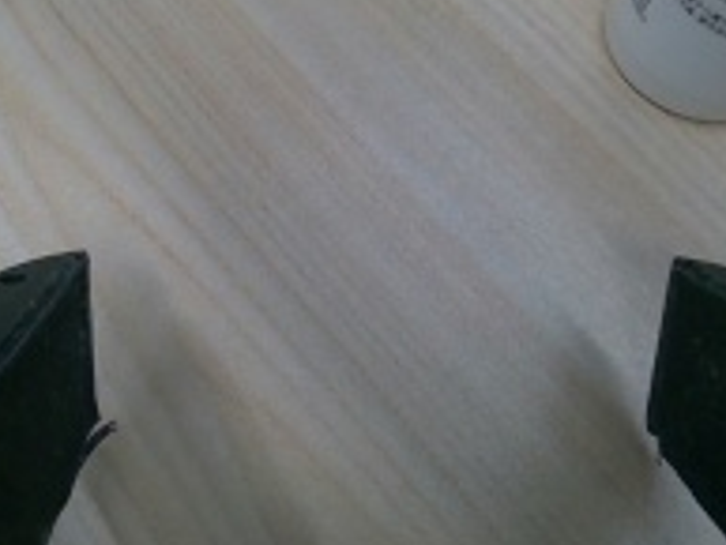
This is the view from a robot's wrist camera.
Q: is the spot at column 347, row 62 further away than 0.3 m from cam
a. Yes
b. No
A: b
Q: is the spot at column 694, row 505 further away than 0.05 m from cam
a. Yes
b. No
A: a
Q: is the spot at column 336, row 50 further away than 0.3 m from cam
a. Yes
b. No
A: b
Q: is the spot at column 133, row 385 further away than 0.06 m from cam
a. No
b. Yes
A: b
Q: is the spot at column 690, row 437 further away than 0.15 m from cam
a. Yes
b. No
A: b
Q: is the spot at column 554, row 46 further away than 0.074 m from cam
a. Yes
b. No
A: a
